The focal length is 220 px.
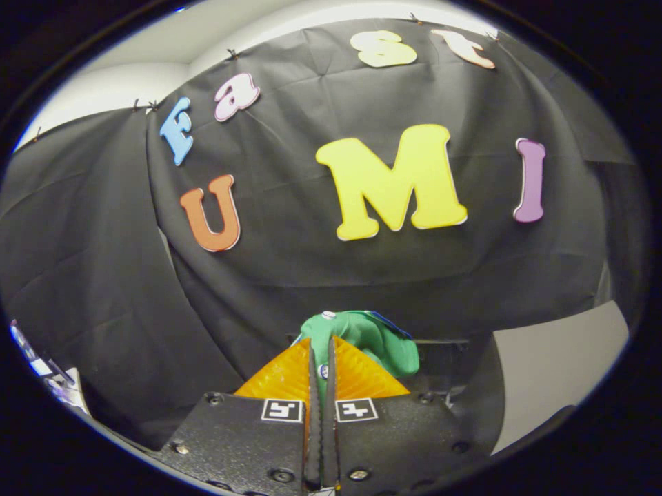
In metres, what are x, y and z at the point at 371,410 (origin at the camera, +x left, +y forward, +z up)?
(-0.015, 0.056, -0.065)

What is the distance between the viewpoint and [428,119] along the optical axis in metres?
0.440

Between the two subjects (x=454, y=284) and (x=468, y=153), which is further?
(x=454, y=284)

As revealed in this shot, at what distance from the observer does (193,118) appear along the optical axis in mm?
599

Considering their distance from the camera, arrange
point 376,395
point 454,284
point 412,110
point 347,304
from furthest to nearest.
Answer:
point 347,304
point 454,284
point 412,110
point 376,395

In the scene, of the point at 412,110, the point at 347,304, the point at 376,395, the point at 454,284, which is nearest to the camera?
the point at 376,395

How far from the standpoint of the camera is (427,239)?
56.6 cm

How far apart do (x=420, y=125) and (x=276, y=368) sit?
24.37 inches

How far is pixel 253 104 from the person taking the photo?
1.775 feet

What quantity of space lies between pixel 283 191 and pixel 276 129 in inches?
9.06

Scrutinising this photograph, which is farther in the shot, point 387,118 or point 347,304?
point 347,304

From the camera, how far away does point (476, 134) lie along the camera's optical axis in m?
0.415

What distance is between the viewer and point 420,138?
1.525 ft

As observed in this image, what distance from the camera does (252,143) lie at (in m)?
0.600

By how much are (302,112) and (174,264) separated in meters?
0.900

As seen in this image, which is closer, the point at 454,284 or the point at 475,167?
the point at 475,167

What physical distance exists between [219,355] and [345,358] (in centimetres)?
108.2

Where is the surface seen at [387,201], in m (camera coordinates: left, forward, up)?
(-0.145, 0.551, 0.138)

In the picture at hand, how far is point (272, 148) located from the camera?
23.25 inches

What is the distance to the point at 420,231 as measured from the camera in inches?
22.14

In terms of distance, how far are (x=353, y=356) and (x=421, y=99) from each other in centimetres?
65.4

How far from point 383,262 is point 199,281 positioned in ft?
2.601

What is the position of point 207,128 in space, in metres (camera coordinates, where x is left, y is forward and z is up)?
(0.454, 0.608, 0.513)
